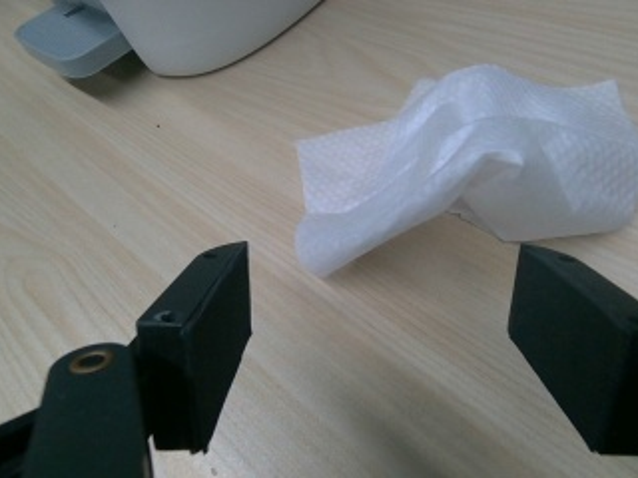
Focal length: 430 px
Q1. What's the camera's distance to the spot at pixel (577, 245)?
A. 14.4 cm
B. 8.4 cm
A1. A.

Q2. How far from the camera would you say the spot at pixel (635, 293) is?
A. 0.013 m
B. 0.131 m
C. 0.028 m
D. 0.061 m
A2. B.

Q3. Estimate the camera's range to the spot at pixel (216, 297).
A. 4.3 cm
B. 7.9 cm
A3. B.

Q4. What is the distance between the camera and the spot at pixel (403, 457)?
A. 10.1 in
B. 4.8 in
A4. B.

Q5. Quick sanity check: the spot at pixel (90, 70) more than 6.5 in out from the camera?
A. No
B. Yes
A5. B.

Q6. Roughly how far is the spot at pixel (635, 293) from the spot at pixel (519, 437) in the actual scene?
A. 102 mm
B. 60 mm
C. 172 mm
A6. B.

